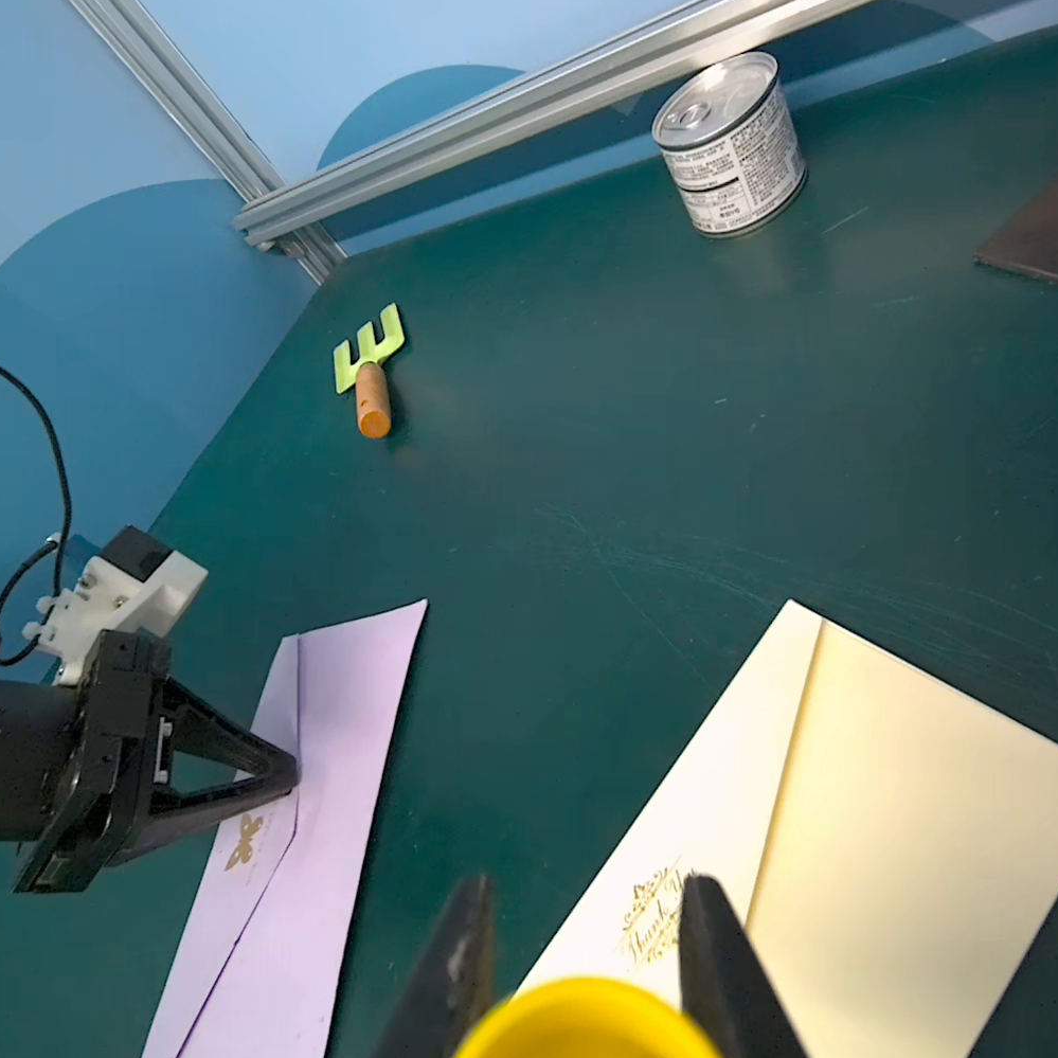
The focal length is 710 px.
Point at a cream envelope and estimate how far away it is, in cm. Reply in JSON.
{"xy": [885, 819], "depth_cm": 22.2}
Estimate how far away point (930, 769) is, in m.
0.22
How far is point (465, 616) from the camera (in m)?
0.37
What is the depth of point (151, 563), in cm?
34.5
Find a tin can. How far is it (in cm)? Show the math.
Pixel: (723, 130)
Edge pixels: (702, 72), (769, 218)
Size in pixels = √((769 - 702)² + (218 - 72)²) = 161 px
Actual size ≈ 10.0 cm
Depth = focal length × actual size / size in pixels = 710 × 10.0 / 161 = 44.1 cm
